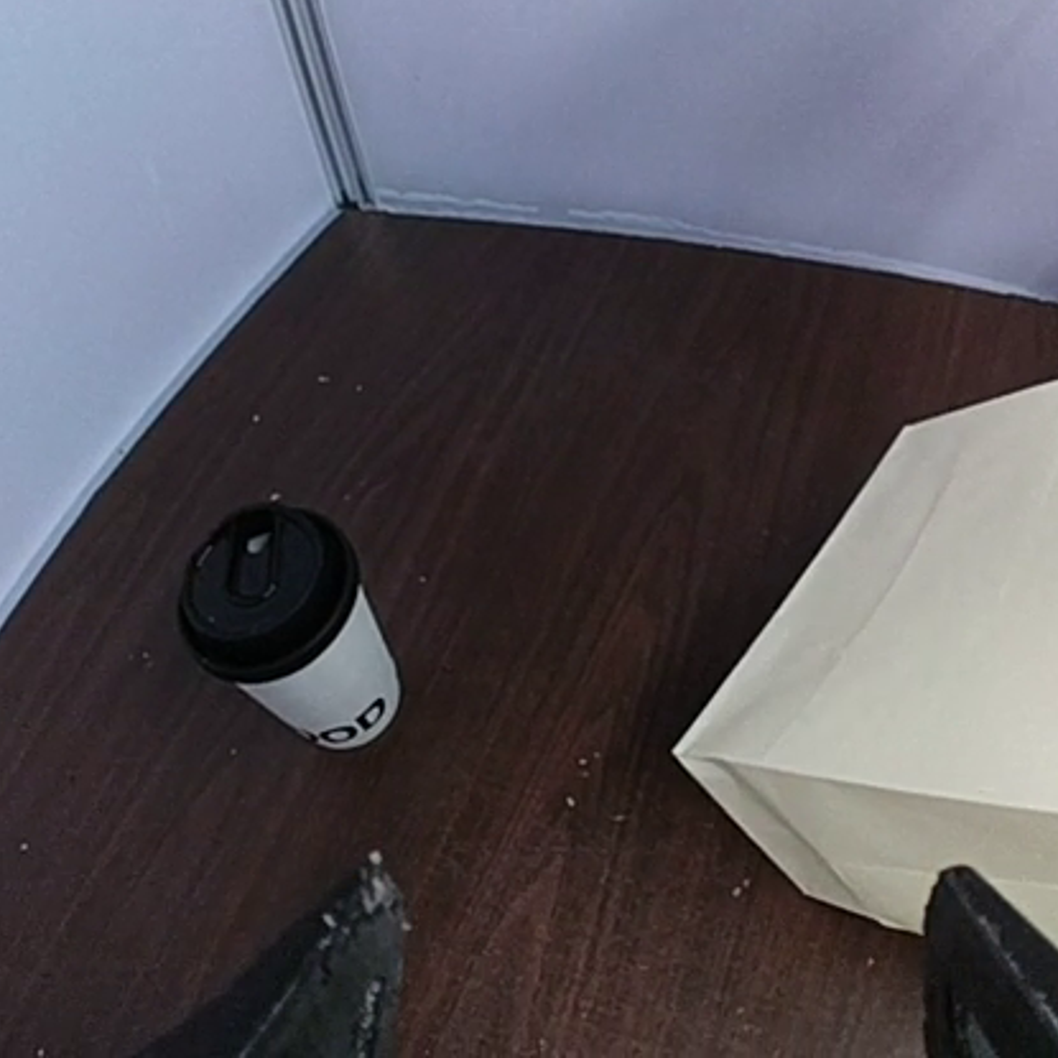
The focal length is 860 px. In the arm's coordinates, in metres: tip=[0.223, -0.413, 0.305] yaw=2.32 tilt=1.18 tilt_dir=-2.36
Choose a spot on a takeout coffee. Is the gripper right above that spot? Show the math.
Takeout coffee: pixel (294, 633)
Where the gripper would land: below the picture
Gap right in the picture ≈ -0.166 m
Gap up in the picture ≈ 0.149 m
Picture right, in the arm's axes = (cos(yaw), sin(yaw)) = (cos(2.32), sin(2.32)) = (-0.681, 0.732)
Picture up, in the arm's axes = (-sin(yaw), cos(yaw)) = (-0.732, -0.681)
Move = gap right × picture right + gap up × picture up = -0.166 × (-0.681, 0.732) + 0.149 × (-0.732, -0.681) = (0.004, -0.223) m
Goal = tip + move = (0.223, -0.413) + (0.004, -0.223) = (0.227, -0.636) m
Distance to move = √(0.004² + (-0.223)²) = 0.223 m
Lined up (within 0.02 m)? 0.223 ≥ 0.02, so no
